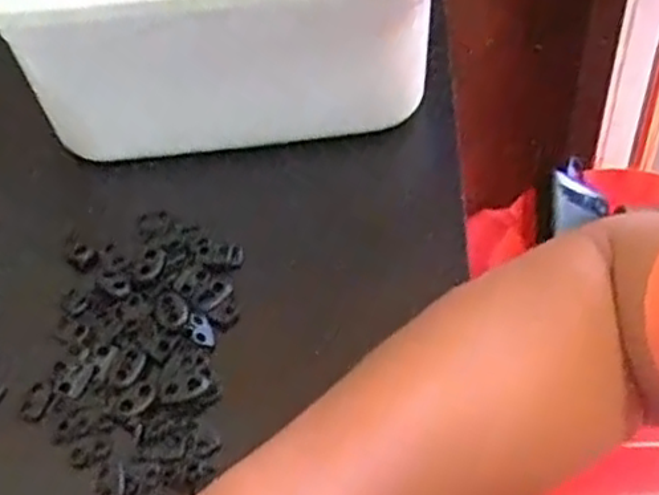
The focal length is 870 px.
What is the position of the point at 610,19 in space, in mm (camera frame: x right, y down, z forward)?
(312, -253, 947)

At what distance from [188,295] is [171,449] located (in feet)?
0.265

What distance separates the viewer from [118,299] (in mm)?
438

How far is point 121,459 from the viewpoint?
38.7 cm

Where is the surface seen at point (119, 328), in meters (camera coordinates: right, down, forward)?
(-0.100, 0.038, 0.423)

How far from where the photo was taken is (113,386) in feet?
1.339

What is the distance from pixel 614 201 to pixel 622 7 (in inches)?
10.12

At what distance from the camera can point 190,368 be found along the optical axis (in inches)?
16.06

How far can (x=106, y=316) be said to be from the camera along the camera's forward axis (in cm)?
42.9

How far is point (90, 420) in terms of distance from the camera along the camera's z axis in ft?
1.312

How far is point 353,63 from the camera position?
1.532 feet

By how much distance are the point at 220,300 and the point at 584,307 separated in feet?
0.588

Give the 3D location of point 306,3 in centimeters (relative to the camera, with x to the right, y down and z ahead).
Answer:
(-1.1, -11.8, 41.7)

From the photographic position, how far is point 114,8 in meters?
0.414

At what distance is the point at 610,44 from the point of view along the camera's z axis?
3.282ft

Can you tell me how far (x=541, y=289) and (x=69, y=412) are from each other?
0.217 metres
